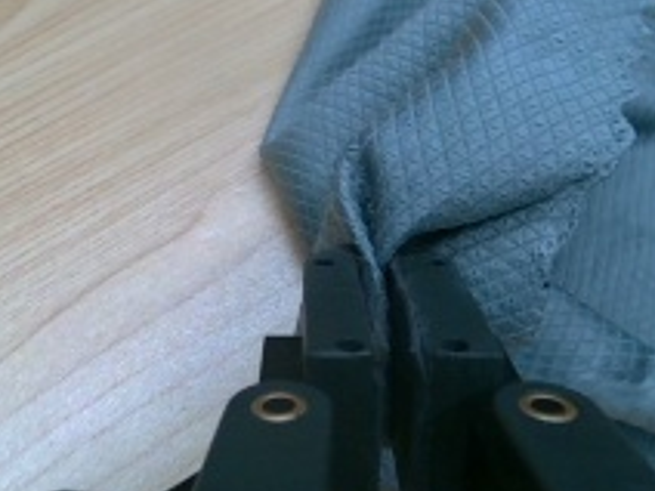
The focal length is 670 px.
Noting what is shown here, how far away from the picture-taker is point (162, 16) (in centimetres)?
19.4

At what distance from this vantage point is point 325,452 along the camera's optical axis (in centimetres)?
6.5

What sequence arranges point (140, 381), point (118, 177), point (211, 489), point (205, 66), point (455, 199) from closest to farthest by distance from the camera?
1. point (211, 489)
2. point (455, 199)
3. point (140, 381)
4. point (118, 177)
5. point (205, 66)

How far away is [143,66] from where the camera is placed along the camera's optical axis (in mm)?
183

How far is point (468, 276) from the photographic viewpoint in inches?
4.76

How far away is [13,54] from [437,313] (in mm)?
151

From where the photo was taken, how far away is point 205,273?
153mm

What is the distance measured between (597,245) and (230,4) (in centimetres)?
12.2

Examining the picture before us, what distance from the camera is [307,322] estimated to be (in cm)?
8.7

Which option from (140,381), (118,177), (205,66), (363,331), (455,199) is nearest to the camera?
(363,331)

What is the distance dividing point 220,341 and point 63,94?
0.08 metres

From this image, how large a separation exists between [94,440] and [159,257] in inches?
1.70

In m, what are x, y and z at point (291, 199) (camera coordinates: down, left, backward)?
(-0.011, 0.009, -0.160)

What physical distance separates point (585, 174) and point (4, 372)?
121mm

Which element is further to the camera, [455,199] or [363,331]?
[455,199]

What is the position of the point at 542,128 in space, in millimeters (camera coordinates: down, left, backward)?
(-20, -37, -117)

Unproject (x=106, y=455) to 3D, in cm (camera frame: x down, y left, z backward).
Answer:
(4.2, 4.4, -13.1)

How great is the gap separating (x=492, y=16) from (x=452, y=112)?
0.03m

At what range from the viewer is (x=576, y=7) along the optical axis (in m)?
0.15

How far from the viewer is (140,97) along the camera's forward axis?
178mm

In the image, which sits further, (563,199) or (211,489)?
(563,199)

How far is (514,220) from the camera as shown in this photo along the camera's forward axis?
12.3 centimetres
